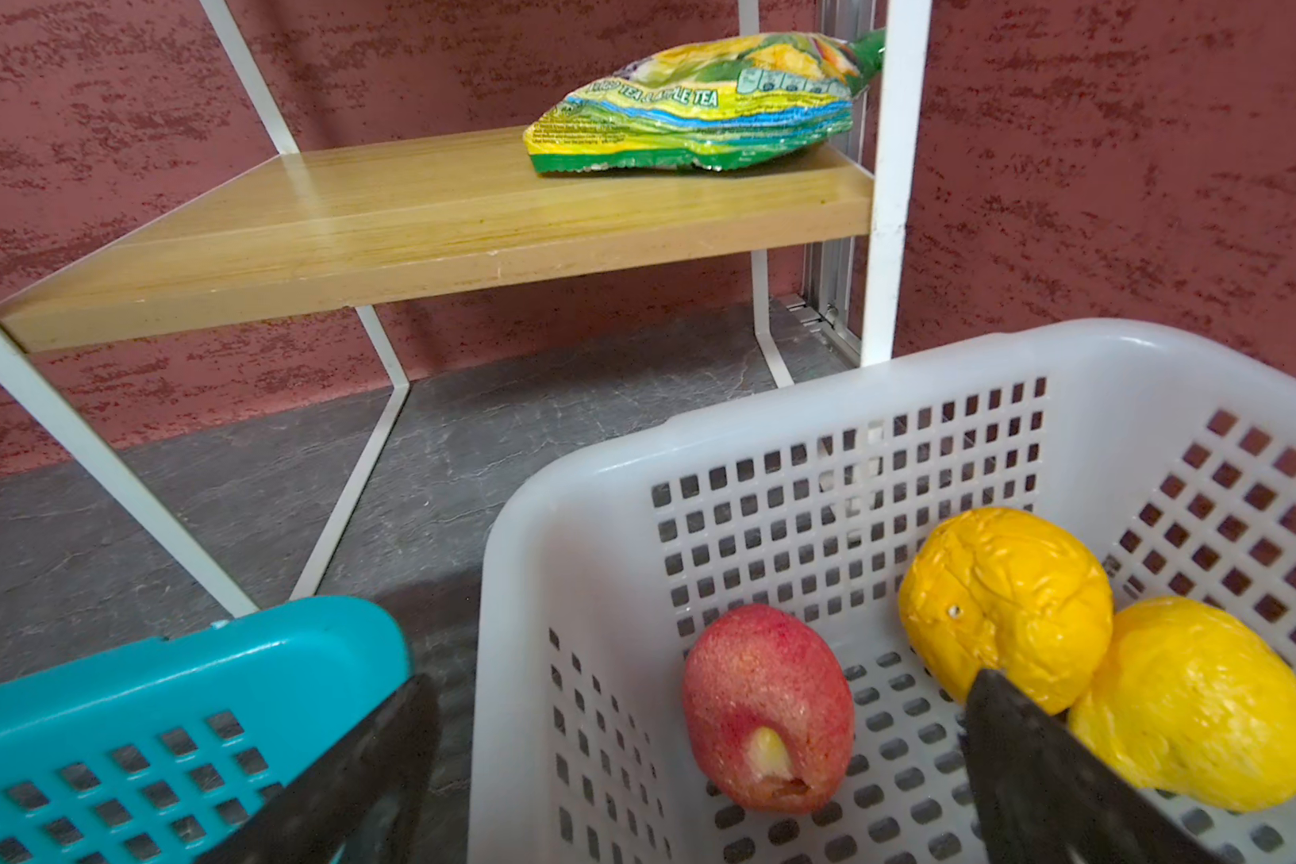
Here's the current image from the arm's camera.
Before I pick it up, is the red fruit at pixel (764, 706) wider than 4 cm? Yep
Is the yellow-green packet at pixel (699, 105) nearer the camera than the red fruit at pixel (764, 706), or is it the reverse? The red fruit
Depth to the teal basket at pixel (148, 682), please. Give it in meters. 0.128 m
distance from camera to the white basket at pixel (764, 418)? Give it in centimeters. 19.0 cm
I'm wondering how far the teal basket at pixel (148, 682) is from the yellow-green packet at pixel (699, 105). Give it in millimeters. 225 mm
